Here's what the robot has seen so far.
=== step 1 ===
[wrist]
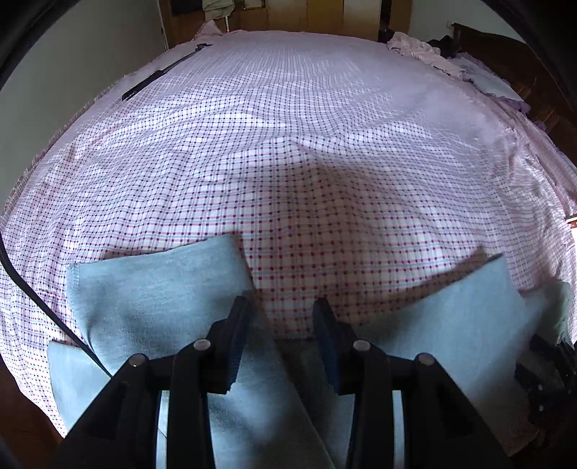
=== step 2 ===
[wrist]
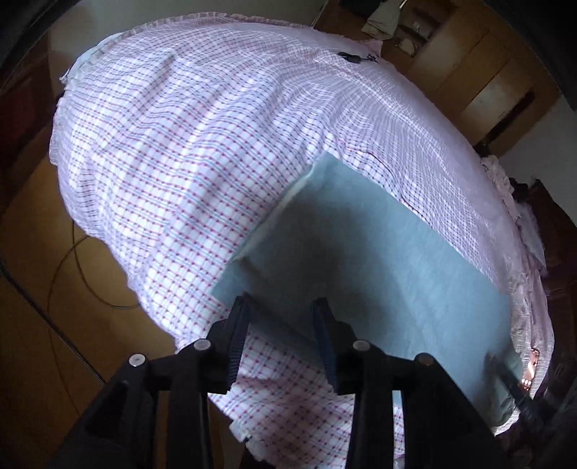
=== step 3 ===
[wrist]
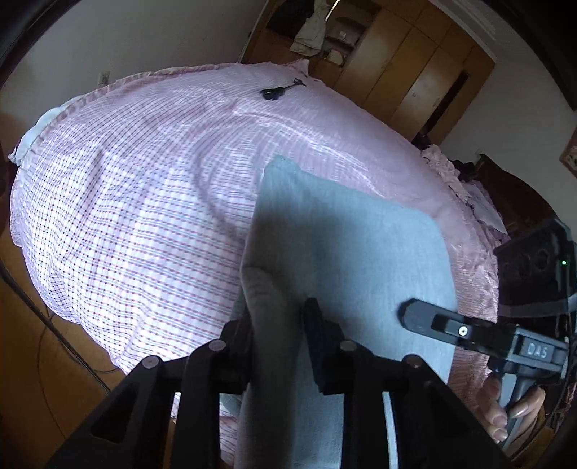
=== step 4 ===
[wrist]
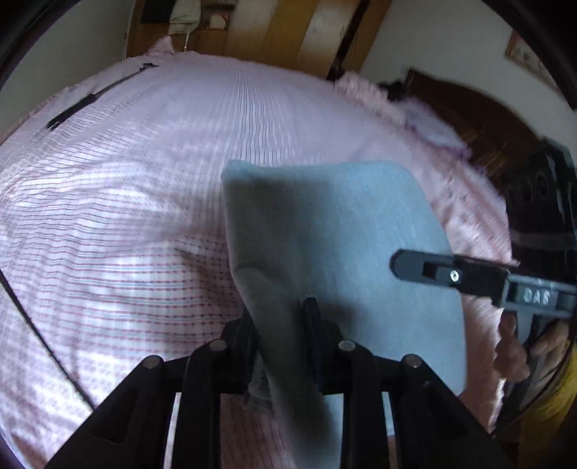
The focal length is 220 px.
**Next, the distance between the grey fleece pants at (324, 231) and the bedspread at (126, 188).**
Somewhere around 19.6 centimetres.

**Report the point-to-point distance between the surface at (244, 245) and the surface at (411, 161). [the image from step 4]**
Close to 59.4 centimetres.

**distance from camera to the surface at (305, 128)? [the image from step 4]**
39.3 centimetres or so.

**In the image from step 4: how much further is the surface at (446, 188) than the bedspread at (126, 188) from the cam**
It's 34.5 centimetres deeper.

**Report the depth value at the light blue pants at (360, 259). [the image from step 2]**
Estimated at 16.1 centimetres.

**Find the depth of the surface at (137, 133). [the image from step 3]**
The camera is 20.5 centimetres from the surface at (137, 133).

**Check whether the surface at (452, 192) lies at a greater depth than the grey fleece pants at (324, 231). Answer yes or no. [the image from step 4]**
yes

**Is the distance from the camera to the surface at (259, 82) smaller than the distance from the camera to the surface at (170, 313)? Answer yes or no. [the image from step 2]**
no

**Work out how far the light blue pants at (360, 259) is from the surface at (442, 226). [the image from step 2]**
The distance is about 14.8 centimetres.

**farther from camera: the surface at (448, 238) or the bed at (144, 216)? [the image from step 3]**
The surface at (448, 238) is farther.

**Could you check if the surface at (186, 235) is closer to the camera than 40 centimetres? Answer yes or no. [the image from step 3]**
yes

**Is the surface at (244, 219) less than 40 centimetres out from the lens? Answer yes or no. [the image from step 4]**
yes

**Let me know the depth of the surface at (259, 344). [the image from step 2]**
About 13.0 centimetres.

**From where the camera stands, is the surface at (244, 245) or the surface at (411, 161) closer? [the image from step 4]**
The surface at (244, 245), it seems.

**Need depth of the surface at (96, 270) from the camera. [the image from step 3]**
Depth: 15.1 centimetres.

